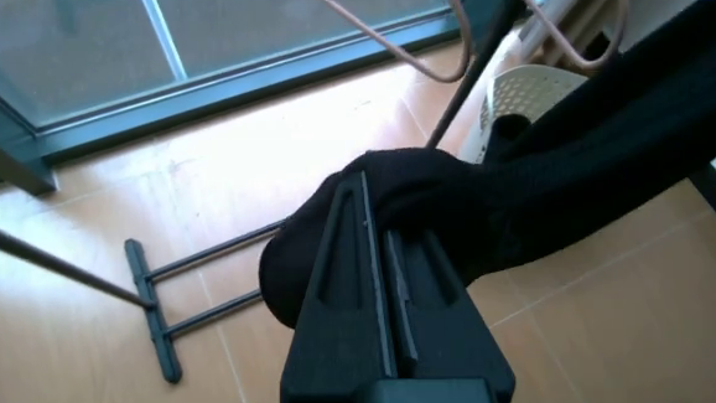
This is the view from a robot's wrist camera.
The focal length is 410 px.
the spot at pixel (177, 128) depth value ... 123.7 cm
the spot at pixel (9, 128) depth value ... 97.9 cm
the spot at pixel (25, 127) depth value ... 106.2 cm
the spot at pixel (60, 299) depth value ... 101.0 cm
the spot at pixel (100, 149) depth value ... 117.0 cm
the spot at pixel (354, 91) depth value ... 138.3 cm
